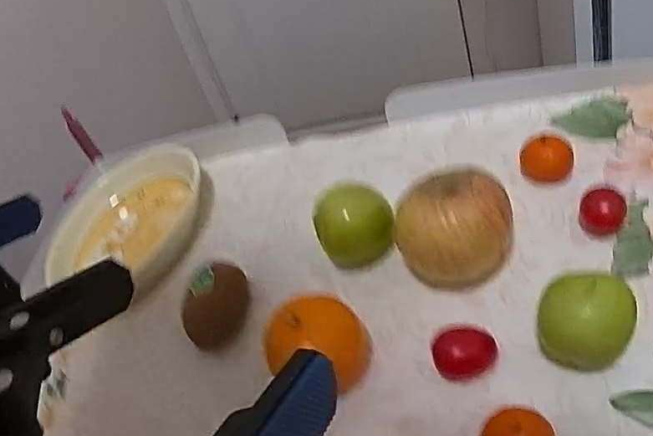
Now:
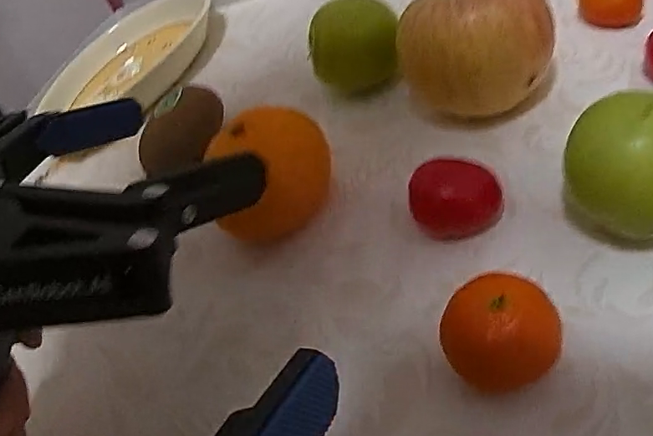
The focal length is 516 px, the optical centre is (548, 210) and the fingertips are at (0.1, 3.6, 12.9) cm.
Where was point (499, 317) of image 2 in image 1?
out of view
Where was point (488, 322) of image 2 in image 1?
out of view
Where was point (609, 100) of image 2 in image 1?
[565, 279]
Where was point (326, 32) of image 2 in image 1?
[333, 220]
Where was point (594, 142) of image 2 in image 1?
[558, 312]
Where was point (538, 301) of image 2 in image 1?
[538, 420]
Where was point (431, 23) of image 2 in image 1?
[424, 224]
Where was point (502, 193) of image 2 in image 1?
[496, 344]
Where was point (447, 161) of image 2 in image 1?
[457, 330]
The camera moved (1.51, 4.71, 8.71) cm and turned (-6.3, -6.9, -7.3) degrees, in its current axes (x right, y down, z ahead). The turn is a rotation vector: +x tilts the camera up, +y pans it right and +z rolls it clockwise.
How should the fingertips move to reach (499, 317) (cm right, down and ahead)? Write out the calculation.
In image 1: out of view, so can't triangulate
Depth by eye ≈ 13.9 cm
Right of the camera = (x - centre x) * depth / focal length = (499 - 548) * 13.9 / 516 = -1.3 cm
Down from the camera = (y - centre y) * depth / focal length = (317 - 210) * 13.9 / 516 = 2.9 cm
Offset = (right, down, depth) - fingertips = (-1.3, 2.9, 13.9) - (0.1, 3.6, 12.9) = (-1.4, -0.7, 1.0) cm
Would the fingertips close on that exact spot? maybe
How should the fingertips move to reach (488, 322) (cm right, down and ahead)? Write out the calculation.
In image 1: out of view, so can't triangulate
Depth by eye ≈ 13.9 cm
Right of the camera = (x - centre x) * depth / focal length = (488 - 548) * 13.9 / 516 = -1.6 cm
Down from the camera = (y - centre y) * depth / focal length = (322 - 210) * 13.9 / 516 = 3.0 cm
Offset = (right, down, depth) - fingertips = (-1.6, 3.0, 13.9) - (0.1, 3.6, 12.9) = (-1.7, -0.6, 1.0) cm
Would the fingertips close on that exact spot? maybe
